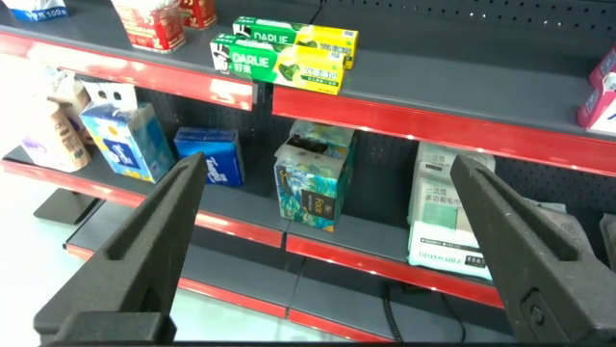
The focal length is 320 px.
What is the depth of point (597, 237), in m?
0.74
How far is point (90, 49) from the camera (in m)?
0.48
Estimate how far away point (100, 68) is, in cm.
49.2
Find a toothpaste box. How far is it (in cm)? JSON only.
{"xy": [125, 130], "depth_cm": 67.2}
